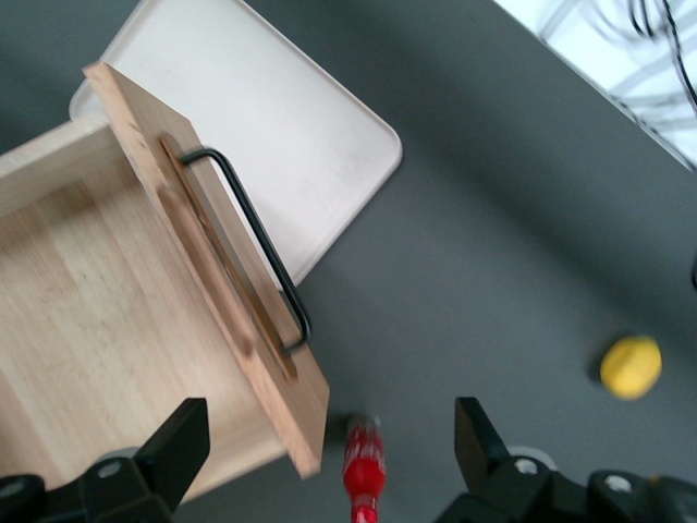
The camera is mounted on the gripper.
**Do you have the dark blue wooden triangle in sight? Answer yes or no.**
no

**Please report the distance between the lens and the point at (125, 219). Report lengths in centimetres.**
about 36.9 centimetres

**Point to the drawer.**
(98, 294)

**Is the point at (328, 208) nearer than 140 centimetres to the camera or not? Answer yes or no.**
yes

